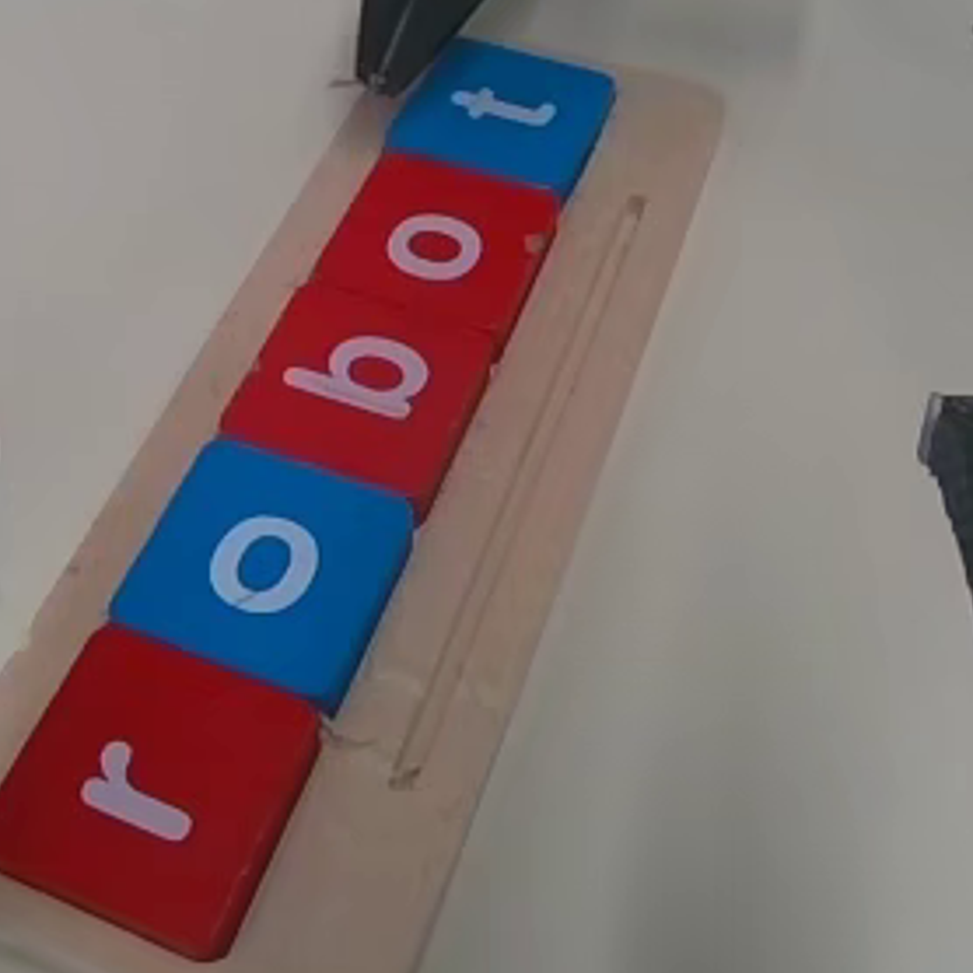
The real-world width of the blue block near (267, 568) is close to three centimetres.
